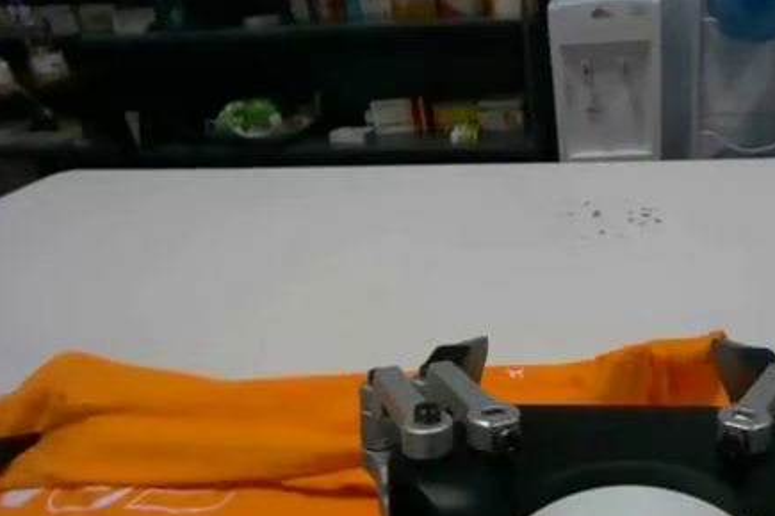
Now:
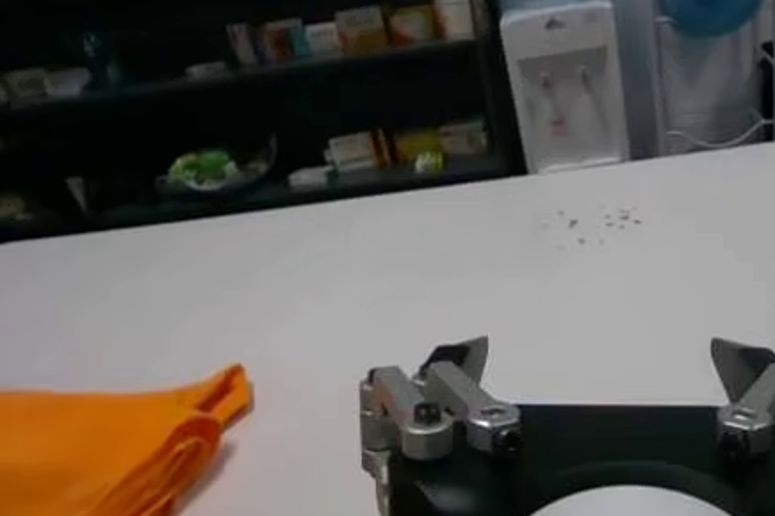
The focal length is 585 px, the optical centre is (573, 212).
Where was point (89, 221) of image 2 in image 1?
[141, 155]
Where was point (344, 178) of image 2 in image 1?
[382, 141]
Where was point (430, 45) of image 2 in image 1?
[477, 21]
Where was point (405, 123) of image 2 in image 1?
[445, 94]
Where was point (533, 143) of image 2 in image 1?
[567, 128]
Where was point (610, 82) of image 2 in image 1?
[649, 77]
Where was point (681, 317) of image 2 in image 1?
[685, 316]
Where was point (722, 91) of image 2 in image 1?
[760, 97]
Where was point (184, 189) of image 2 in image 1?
[230, 134]
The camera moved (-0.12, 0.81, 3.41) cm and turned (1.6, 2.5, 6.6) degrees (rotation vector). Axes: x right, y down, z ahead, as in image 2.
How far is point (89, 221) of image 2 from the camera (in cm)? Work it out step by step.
In image 1: (141, 155)
Lens distortion: small
Corrected for the turn = (141, 155) rotated by (-1.6, -2.5, -6.6) degrees = (98, 223)
Disparity in x = 98 - 89 = 9 px, too small to triangulate
Estimated depth ~ 190.5 cm
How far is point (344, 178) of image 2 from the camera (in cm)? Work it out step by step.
In image 1: (382, 141)
Lens distortion: small
Corrected for the turn = (382, 141) rotated by (-1.6, -2.5, -6.6) degrees = (348, 181)
Disparity in x = 348 - 344 = 4 px, too small to triangulate
Estimated depth ~ 189.1 cm
